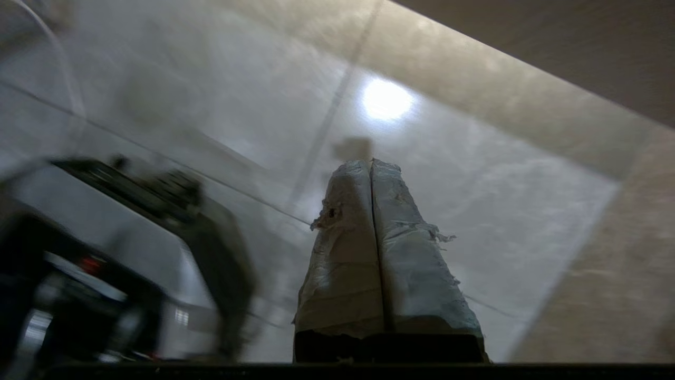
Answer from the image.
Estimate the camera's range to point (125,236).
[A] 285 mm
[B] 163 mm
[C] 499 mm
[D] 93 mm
C
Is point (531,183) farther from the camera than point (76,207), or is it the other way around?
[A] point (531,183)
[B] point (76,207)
A
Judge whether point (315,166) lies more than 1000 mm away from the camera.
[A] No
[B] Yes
A
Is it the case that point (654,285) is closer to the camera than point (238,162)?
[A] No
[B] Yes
B
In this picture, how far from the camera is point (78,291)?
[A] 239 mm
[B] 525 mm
B
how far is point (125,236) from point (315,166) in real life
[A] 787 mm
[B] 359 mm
B
